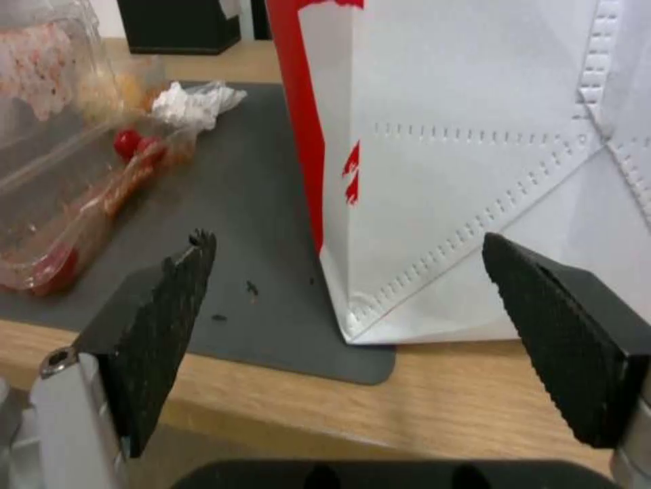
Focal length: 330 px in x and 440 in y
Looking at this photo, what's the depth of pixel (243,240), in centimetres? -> 27.4 cm
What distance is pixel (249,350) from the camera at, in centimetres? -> 19.9 cm
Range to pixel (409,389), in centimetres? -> 17.6 cm
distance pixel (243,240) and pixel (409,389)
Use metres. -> 0.161 m
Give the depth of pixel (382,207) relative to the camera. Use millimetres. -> 159 mm
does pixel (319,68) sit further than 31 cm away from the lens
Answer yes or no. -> no
